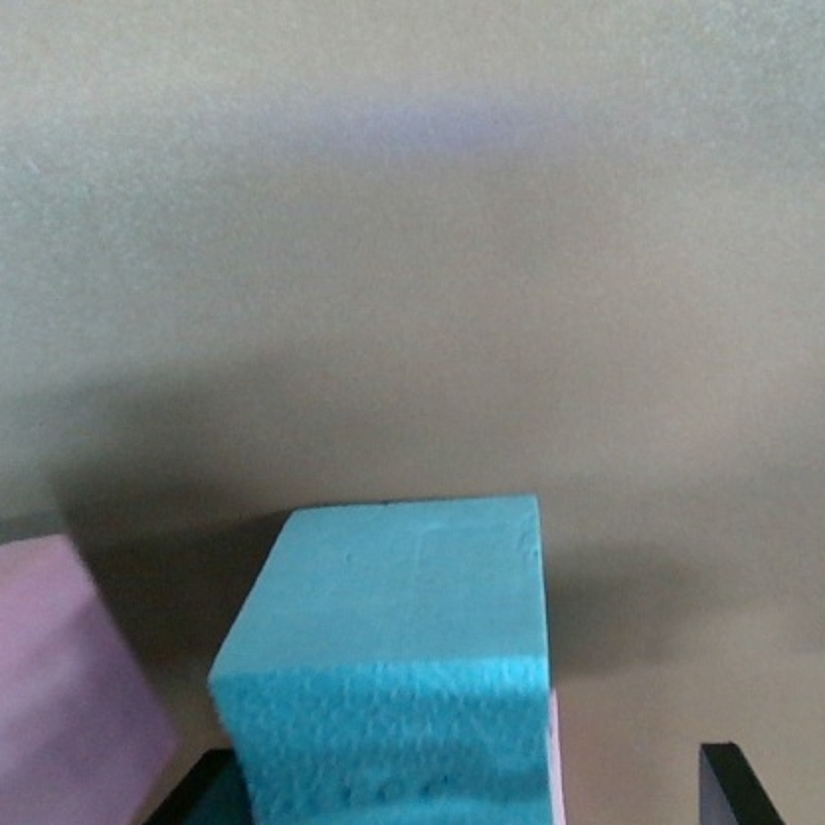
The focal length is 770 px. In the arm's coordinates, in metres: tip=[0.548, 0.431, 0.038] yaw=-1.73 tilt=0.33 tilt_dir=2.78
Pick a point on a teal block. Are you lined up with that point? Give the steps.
Teal block: pixel (394, 693)
Going straight down, the gripper lands at: (476, 756)
Gap right in the picture ≈ -0.011 m
Gap up in the picture ≈ 0.033 m
Picture right, in the arm's axes = (cos(yaw), sin(yaw)) = (cos(-1.73), sin(-1.73)) = (-0.159, -0.987)
Picture up, in the arm's axes = (-sin(yaw), cos(yaw)) = (0.987, -0.159)
Move = gap right × picture right + gap up × picture up = -0.011 × (-0.159, -0.987) + 0.033 × (0.987, -0.159) = (0.034, 0.006) m
Goal = tip + move = (0.548, 0.431) + (0.034, 0.006) = (0.582, 0.437) m
Distance to move = √(0.034² + 0.006²) = 0.035 m
Lined up (within 0.02 m)? 0.035 ≥ 0.02, so no
